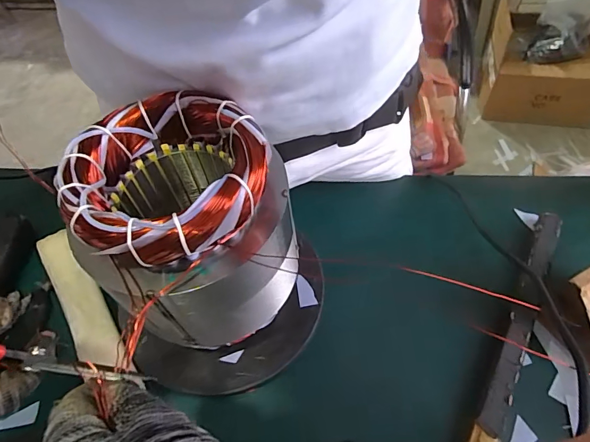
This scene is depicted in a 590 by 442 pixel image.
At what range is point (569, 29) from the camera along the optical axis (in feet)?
4.362

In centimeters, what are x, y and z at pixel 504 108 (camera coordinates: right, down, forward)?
(75.1, -40.3, 145.2)

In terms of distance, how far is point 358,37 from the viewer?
0.907 feet

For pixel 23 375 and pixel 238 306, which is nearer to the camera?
pixel 23 375

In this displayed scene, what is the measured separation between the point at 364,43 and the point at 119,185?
0.203m

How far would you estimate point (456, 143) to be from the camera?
807mm

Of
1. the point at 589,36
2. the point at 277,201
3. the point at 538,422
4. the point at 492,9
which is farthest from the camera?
the point at 492,9

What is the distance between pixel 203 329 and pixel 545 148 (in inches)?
58.65

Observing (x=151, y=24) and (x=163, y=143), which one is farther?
(x=163, y=143)

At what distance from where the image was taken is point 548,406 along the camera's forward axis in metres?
0.329

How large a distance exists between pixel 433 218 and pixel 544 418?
0.695ft

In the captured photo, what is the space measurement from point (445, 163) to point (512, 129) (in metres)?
0.849

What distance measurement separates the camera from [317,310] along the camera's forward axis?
0.379 m

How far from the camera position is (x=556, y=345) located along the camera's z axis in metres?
0.355

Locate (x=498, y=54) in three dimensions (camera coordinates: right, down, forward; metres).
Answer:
(0.679, -0.555, 1.350)

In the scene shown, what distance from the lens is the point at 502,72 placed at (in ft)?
4.441

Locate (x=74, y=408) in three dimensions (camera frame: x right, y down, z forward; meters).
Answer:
(-0.100, 0.085, 0.183)

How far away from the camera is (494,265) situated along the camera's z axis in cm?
40.1

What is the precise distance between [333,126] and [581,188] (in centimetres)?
32.1

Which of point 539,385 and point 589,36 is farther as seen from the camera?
point 589,36

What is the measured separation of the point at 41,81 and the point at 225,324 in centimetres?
206.8

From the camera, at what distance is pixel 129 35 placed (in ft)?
0.797

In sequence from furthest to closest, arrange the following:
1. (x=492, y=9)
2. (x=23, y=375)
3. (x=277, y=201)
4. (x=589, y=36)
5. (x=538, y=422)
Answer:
(x=492, y=9), (x=589, y=36), (x=538, y=422), (x=277, y=201), (x=23, y=375)
